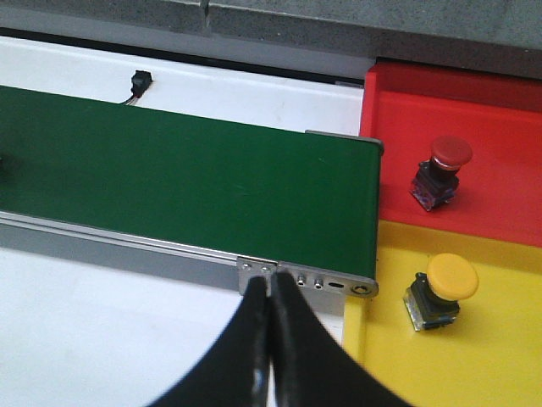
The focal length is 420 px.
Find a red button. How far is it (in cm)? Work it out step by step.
Pixel: (452, 152)
Opposite edges: (431, 151), (472, 151)
Size in the image = 472 - 431 = 41 px
True size ≈ 3.7 cm
Distance = focal length * true size / size in the image = 420 * 3.7 / 41 = 37.9 cm
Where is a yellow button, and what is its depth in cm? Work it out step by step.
Pixel: (452, 277)
Opposite edges: (428, 277), (478, 277)
Size in the image = 478 - 428 = 50 px
True size ≈ 3.7 cm
Distance = focal length * true size / size in the image = 420 * 3.7 / 50 = 31.1 cm
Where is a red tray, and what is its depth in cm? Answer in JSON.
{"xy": [415, 103], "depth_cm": 55.0}
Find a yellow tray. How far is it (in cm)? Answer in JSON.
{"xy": [483, 359], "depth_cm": 35.3}
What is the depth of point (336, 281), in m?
0.328
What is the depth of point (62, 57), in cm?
60.2
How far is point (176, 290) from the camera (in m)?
0.390
